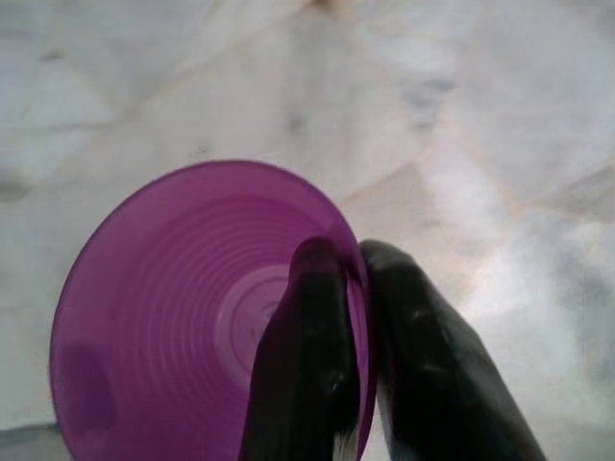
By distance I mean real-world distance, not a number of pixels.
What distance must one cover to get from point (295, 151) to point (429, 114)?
0.238m

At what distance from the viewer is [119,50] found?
0.763m

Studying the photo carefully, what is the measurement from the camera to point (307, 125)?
2.185ft

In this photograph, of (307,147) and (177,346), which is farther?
(307,147)

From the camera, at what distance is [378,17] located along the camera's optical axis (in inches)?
27.84

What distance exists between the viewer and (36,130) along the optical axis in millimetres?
764

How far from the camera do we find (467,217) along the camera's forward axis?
638 millimetres

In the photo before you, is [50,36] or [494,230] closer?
[494,230]

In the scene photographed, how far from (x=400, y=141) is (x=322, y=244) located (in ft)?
1.965

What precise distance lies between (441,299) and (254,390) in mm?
36

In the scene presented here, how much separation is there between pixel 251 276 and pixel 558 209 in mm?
656

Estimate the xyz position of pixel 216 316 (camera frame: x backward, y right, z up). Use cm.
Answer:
(-15.1, -3.5, -3.6)

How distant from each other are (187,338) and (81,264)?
2.01 inches

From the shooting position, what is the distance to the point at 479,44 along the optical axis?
2.376 feet

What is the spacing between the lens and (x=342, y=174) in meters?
0.644

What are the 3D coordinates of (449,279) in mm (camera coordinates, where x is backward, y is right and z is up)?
(-631, 235, -88)

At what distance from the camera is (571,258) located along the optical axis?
62.6 centimetres

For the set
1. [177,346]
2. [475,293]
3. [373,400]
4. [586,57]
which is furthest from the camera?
[586,57]

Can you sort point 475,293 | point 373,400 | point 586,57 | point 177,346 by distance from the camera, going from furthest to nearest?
point 586,57, point 475,293, point 177,346, point 373,400

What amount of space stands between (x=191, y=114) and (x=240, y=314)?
2.177 feet

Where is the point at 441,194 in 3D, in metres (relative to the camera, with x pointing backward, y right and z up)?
(-0.641, 0.225, 0.051)

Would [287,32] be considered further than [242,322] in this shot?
Yes

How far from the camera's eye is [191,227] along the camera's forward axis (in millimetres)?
130
